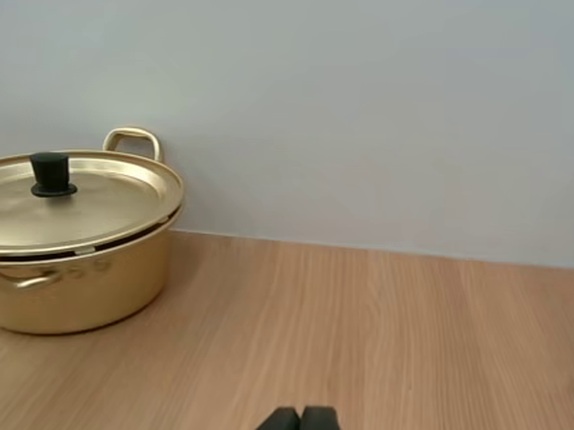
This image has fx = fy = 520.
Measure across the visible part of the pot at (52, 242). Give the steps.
Physical size ~ 11.7 cm
Opposite edges: (40, 153), (85, 328)
Size in pixels = sqrt((85 - 40)**2 + (328 - 153)**2) = 181 px
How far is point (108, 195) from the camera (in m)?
0.36
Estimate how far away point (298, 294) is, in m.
0.41
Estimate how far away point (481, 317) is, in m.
0.41
